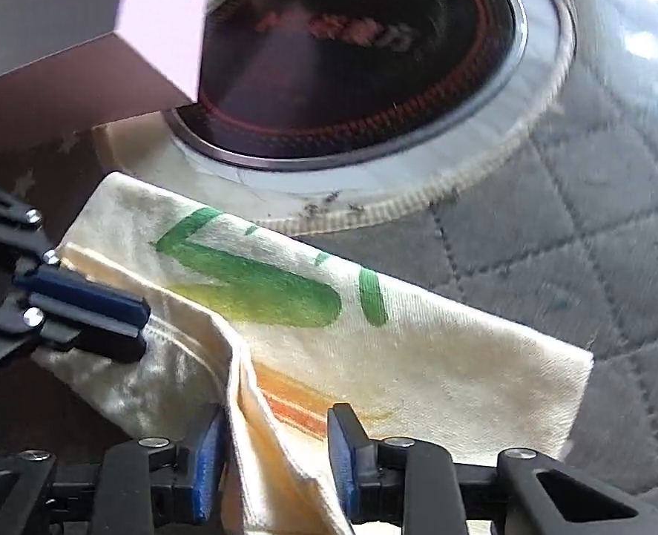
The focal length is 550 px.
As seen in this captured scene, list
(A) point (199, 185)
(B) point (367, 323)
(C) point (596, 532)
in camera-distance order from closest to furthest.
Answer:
(C) point (596, 532)
(B) point (367, 323)
(A) point (199, 185)

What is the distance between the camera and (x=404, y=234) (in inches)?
9.09

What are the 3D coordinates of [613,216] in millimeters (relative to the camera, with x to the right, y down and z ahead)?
(118, -22, 207)

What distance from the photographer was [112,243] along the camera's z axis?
261mm

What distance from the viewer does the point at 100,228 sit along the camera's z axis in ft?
0.88

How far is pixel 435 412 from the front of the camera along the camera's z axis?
0.574 feet

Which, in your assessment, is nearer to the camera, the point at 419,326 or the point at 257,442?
the point at 257,442

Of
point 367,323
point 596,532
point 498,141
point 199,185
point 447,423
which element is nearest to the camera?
point 596,532

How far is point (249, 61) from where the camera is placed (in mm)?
336

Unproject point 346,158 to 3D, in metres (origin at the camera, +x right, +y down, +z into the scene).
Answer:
(0.009, -0.053, 0.267)

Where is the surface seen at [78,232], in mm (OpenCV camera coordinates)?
(-132, -19, 272)

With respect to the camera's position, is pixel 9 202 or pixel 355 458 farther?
pixel 9 202

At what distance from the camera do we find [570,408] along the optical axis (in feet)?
0.54

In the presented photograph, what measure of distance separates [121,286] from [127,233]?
1.26 inches

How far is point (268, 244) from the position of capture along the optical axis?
0.750 ft

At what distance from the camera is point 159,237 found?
253 millimetres

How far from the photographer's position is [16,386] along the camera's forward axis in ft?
0.81

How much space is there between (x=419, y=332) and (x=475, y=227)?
0.06m

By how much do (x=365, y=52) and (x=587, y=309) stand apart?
0.648 ft

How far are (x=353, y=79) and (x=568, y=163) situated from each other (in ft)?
0.43

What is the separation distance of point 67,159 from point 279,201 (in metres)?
0.17

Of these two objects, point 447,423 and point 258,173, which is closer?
point 447,423
